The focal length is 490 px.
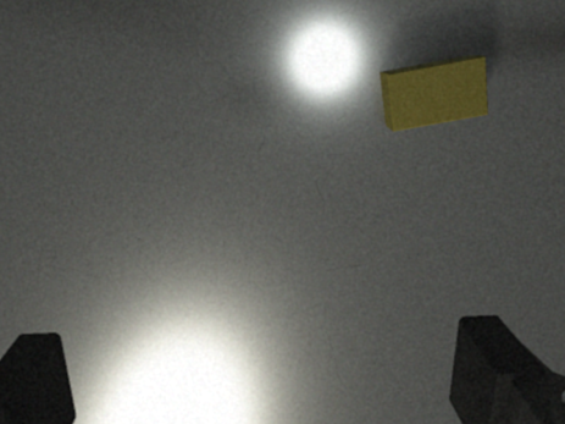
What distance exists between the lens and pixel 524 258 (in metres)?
0.412

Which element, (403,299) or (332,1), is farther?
(403,299)

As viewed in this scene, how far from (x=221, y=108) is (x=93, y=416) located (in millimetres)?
318

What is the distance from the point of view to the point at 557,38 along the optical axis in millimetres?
356

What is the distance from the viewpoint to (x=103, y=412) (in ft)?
1.516

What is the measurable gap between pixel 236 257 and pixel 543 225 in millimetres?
255

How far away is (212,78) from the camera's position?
1.192 ft

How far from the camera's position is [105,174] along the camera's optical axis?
387mm

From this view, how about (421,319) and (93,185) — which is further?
(421,319)

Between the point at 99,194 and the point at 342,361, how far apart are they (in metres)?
0.257

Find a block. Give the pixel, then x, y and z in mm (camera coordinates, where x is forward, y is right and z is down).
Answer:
[435,92], at (339, 106, -83)

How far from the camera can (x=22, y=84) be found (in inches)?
14.34

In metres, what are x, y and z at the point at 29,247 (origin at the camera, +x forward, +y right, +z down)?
(0.407, -0.212, 0.030)

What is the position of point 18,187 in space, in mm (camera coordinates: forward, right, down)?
(390, -213, -20)

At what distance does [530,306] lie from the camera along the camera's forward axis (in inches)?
16.79

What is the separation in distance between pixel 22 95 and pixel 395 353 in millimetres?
377

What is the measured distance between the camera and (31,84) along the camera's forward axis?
364 mm

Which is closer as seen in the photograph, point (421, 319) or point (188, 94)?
point (188, 94)
